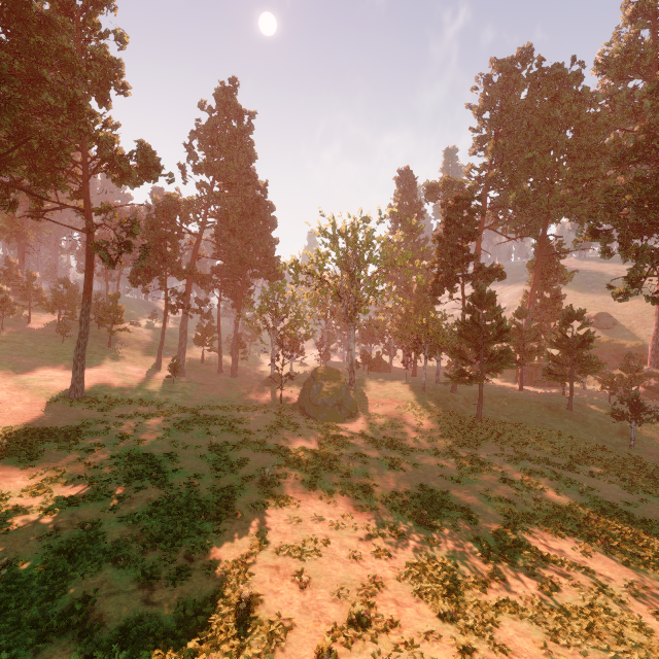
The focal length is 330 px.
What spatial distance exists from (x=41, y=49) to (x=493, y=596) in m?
40.7

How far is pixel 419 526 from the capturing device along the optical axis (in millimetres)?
16750

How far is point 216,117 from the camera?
46781mm

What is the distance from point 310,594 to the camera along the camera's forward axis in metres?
11.6

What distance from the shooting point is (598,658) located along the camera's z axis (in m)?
9.88

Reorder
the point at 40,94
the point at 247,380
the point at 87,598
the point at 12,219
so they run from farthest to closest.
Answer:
the point at 12,219 > the point at 247,380 > the point at 40,94 > the point at 87,598

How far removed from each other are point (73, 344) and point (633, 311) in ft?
335

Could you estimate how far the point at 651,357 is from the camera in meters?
46.3

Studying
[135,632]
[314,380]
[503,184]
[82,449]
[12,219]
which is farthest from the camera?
[12,219]

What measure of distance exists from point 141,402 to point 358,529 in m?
27.4

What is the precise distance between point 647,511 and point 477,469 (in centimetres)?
930

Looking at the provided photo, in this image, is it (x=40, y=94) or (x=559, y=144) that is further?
(x=559, y=144)

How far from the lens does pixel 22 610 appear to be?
998 cm

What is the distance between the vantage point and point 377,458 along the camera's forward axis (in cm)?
2502

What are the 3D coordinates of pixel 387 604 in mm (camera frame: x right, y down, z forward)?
(2019, 9561, 11438)

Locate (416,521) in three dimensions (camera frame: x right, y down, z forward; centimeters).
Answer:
(454, 1003, 1720)

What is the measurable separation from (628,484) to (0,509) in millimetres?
36637

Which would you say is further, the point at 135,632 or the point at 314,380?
the point at 314,380

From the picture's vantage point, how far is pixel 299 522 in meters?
15.8

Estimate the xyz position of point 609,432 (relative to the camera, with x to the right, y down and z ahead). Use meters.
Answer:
(27.15, 10.05, 32.00)

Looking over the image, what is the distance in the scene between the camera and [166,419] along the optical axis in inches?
1132

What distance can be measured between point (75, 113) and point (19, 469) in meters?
24.9

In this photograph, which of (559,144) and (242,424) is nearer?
(242,424)
